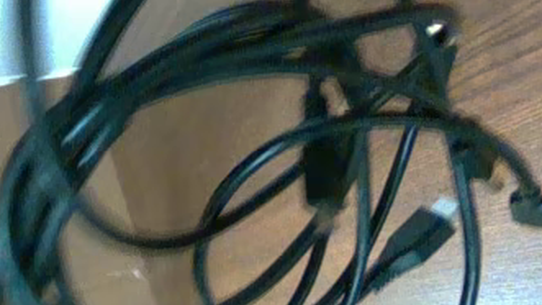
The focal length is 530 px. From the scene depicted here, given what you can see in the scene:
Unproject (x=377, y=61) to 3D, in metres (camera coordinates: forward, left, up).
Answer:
(0.404, -0.077, 0.066)

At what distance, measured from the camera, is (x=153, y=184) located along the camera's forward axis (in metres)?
0.868

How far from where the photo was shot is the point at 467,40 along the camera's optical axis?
1.113ft

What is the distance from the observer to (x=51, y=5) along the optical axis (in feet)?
2.674

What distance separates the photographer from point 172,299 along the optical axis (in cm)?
89.5

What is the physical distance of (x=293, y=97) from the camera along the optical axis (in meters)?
0.499

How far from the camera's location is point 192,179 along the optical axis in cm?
72.8

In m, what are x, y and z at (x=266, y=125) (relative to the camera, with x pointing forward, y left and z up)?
(0.549, 0.006, 0.027)

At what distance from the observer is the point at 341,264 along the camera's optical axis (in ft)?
1.587

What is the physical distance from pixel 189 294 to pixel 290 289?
0.306 m

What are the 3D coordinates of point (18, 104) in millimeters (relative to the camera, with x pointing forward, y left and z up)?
(974, 478, 92)

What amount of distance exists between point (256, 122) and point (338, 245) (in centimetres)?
16.0

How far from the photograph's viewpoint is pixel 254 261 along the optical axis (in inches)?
24.58

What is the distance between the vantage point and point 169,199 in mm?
815
